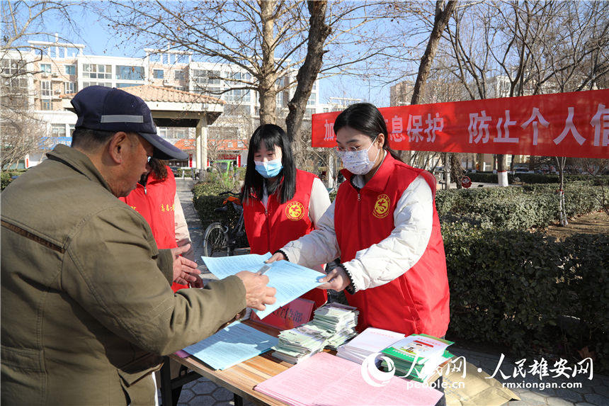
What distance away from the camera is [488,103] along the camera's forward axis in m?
4.84

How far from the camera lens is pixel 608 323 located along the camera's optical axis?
11.2ft

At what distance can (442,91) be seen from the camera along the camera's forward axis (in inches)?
644

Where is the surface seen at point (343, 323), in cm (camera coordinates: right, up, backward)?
(18, -55, -189)

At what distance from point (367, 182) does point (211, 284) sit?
103 centimetres

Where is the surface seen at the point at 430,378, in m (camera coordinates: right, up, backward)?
(0.48, -0.67, -1.58)

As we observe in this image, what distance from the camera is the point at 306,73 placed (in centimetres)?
687

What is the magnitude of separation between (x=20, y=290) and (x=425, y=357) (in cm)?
134

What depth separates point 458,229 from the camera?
14.6 feet

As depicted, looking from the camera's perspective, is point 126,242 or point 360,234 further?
point 360,234

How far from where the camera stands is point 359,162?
2076 mm

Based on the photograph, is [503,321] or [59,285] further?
[503,321]

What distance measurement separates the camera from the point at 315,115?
8.02 meters

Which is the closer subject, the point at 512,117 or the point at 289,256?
the point at 289,256

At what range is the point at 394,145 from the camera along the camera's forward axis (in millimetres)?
6617

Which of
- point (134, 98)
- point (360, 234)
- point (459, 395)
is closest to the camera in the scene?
point (134, 98)

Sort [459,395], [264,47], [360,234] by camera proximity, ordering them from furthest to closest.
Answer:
[264,47] > [459,395] > [360,234]

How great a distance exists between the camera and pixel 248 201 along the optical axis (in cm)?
288

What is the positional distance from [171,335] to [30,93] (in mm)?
49556

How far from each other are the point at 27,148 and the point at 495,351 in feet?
71.7

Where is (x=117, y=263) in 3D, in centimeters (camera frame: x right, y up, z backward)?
(-48, -16, -107)

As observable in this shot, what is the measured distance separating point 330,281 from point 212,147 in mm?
36309

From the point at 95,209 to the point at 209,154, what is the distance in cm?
3678
